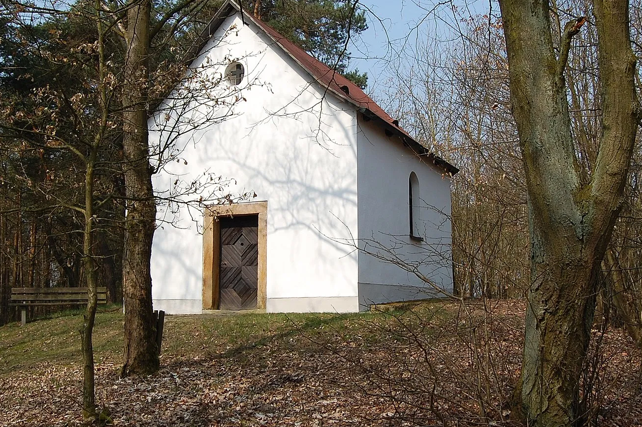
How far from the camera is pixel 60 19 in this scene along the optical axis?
9.16 meters

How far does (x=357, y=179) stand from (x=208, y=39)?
157 inches

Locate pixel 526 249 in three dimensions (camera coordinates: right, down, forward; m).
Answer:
(2.64, 0.47, 8.07)

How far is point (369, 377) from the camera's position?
16.5ft

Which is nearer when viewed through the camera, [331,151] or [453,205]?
[331,151]

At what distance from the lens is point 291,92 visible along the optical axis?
13688mm

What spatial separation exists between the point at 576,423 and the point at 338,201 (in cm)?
862

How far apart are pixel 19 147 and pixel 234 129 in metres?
7.68

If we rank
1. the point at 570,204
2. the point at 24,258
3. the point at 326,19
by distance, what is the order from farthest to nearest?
1. the point at 24,258
2. the point at 326,19
3. the point at 570,204

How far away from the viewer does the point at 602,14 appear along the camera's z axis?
14.8 ft

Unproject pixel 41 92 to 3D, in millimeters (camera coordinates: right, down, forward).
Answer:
(-2860, -1241, 6690)

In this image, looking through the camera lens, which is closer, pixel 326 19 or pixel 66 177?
pixel 66 177

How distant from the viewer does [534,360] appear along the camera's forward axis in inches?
182

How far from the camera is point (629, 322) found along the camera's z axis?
5.98m

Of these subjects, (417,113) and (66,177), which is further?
(417,113)

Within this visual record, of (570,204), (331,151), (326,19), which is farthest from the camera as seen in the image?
(326,19)

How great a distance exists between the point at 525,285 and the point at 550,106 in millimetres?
1500

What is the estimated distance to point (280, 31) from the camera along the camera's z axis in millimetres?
22411

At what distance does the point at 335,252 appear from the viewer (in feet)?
42.2

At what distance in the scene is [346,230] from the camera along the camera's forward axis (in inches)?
510

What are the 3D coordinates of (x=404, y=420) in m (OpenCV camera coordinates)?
(0.70, 1.73, 5.30)

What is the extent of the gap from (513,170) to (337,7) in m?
12.2

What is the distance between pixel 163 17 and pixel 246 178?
603 cm
